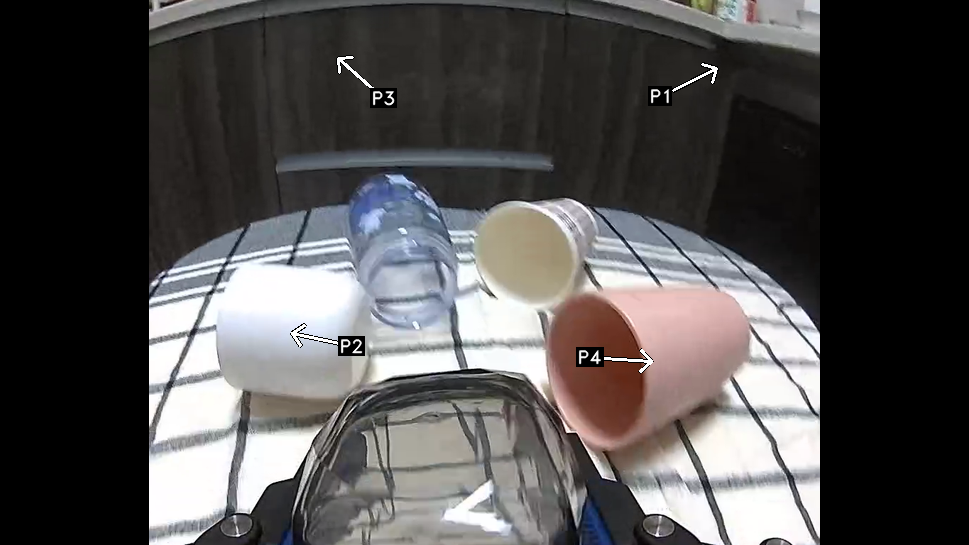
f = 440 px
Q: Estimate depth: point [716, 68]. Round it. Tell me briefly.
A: Roughly 81 cm.
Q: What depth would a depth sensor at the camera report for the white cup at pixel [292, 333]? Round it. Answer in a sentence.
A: I'd estimate 18 cm.
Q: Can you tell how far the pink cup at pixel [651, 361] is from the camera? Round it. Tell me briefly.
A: Somewhere near 16 cm.
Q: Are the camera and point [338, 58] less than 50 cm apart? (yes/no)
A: no
